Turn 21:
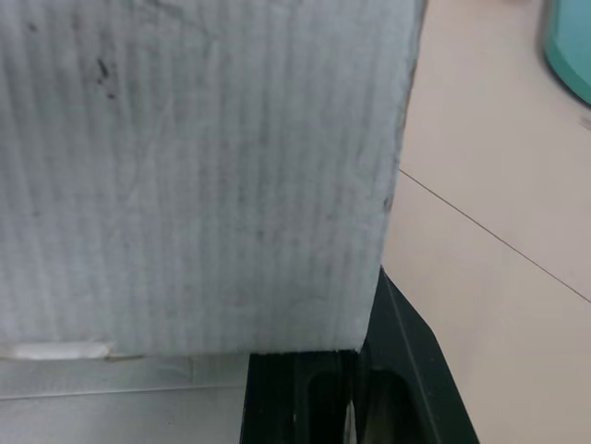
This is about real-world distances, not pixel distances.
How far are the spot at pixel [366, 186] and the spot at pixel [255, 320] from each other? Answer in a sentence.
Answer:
I'd say 0.027 meters.
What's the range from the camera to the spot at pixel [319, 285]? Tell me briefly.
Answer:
Maybe 0.056 meters.
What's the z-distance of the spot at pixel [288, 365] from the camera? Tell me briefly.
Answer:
Approximately 0.059 meters.
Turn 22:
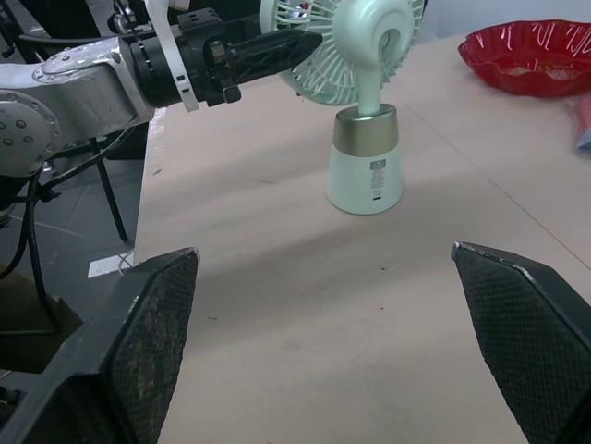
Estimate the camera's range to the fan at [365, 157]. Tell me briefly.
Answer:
Approximately 0.329 meters.
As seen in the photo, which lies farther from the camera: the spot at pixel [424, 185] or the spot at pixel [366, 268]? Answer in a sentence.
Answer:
The spot at pixel [424, 185] lies farther out.
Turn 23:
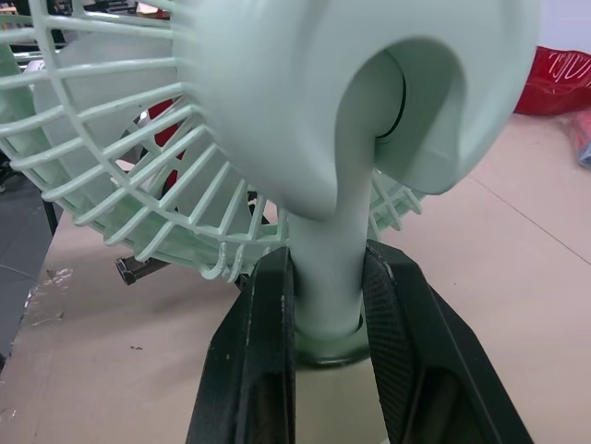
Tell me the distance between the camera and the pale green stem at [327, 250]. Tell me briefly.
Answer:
0.080 meters, roughly.
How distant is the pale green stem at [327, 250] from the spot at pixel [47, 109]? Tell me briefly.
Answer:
Approximately 0.066 meters.
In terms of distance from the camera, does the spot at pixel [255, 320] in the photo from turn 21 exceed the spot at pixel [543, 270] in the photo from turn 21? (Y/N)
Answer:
N
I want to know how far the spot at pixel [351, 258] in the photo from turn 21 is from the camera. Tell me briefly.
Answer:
Maybe 0.055 meters.
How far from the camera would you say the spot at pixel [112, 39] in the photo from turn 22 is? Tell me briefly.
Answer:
0.243 meters.
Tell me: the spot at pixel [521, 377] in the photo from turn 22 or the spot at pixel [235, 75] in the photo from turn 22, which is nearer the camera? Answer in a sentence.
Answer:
The spot at pixel [521, 377] in the photo from turn 22 is in front.
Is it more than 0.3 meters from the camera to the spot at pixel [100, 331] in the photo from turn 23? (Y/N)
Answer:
N
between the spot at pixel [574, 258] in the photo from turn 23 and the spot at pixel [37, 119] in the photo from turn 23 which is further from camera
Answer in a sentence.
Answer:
It's the spot at pixel [574, 258] in the photo from turn 23.
